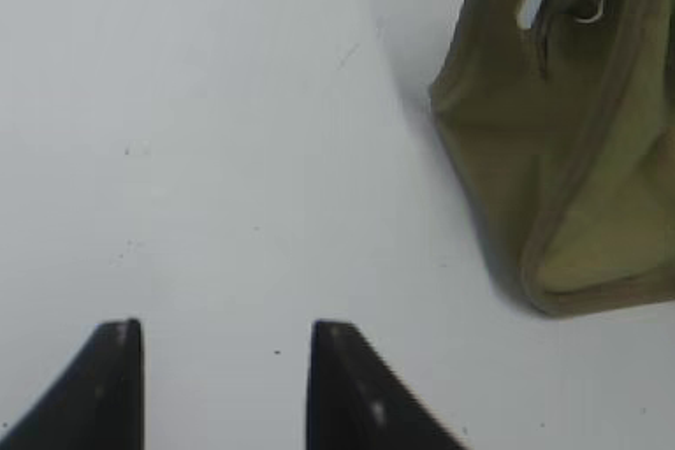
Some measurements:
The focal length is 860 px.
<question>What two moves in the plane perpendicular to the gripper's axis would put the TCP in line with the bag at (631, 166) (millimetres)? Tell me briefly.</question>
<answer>The gripper should go 165 mm right and 53 mm down.</answer>
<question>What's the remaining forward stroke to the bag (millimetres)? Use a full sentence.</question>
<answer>Along the gripper's pointing direction, the bag lies ahead of the fingertips by 226 mm.</answer>
